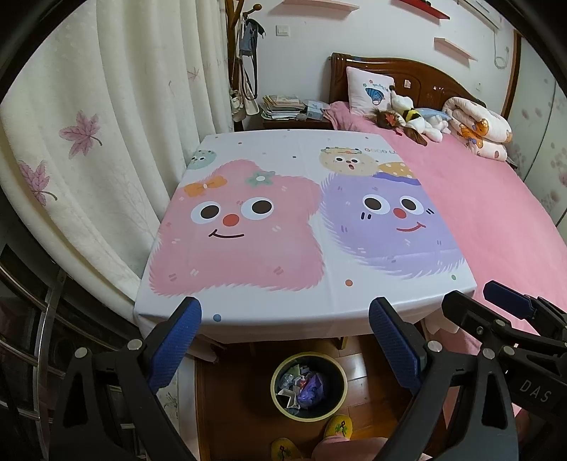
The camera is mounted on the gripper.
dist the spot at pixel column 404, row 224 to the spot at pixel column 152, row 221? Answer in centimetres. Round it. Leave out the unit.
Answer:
54
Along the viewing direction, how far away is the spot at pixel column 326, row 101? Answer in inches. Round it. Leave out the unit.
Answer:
57
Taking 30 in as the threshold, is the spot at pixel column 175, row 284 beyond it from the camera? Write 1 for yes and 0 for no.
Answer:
0
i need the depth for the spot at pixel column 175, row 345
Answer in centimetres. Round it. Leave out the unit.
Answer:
8
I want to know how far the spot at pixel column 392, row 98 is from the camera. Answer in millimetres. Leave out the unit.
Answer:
1159
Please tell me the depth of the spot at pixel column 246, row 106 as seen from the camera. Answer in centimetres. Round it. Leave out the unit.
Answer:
111
